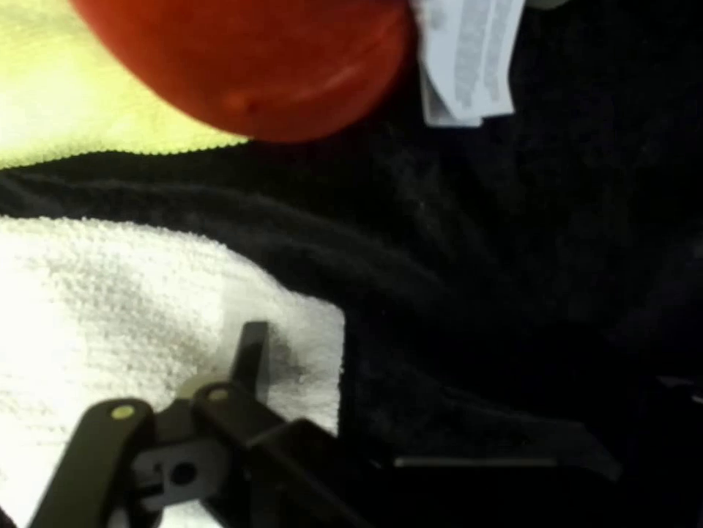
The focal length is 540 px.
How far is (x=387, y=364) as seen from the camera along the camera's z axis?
0.167 meters

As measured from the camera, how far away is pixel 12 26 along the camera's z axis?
138 millimetres

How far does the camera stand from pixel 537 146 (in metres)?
0.148

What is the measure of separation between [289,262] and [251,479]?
0.261ft

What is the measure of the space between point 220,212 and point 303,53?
94mm

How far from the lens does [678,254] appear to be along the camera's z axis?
0.489ft

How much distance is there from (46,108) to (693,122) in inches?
6.92

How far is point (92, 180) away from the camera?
167mm

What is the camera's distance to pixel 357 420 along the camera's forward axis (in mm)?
173

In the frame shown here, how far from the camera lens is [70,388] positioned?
148 mm

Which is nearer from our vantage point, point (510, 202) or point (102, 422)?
point (102, 422)

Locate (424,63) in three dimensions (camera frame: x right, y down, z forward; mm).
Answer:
(11, -32, 86)

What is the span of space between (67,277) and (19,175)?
4.5 cm

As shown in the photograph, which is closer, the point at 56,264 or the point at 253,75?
the point at 253,75

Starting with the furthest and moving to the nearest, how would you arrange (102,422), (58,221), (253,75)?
(58,221) → (102,422) → (253,75)

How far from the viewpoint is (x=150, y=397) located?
0.146m

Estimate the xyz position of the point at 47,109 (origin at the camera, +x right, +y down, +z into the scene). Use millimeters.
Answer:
(-89, -45, 152)
